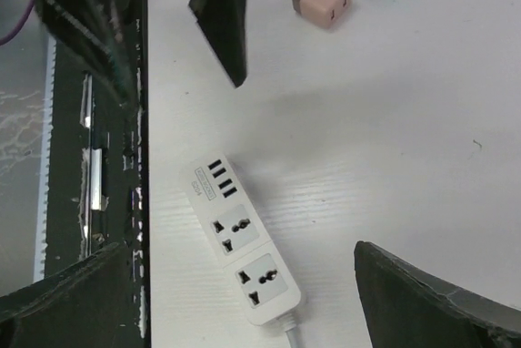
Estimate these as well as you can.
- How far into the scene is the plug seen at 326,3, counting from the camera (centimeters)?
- Around 38.1 cm.
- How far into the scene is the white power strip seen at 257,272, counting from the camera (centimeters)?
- Around 32.1 cm.
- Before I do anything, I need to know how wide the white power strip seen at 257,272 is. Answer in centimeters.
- Around 4.6 cm.
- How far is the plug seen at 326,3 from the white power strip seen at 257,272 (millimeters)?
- Around 268 mm.
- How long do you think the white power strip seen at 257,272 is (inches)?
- Around 6.1 in.
